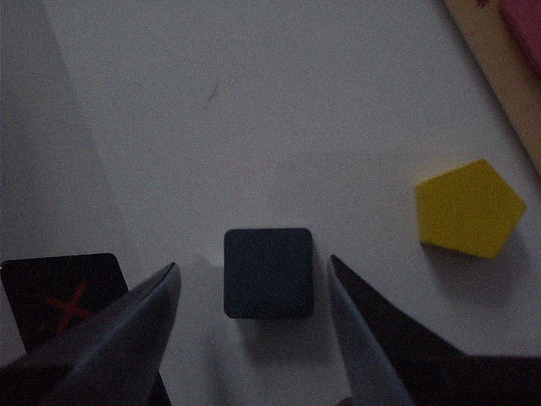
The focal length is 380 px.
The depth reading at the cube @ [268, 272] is 13.8 cm.
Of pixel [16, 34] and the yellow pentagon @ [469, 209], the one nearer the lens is the yellow pentagon @ [469, 209].
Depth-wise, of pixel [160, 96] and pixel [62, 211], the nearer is pixel [160, 96].
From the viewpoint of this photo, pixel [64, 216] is 20.8 cm away.
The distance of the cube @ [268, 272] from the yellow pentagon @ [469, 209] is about 7.4 cm.
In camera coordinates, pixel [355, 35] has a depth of 15.4 cm.
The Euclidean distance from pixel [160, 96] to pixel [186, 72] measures 1.5 cm.
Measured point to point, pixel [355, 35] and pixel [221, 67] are 5.6 cm apart.
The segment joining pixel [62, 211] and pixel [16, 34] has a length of 11.1 cm.
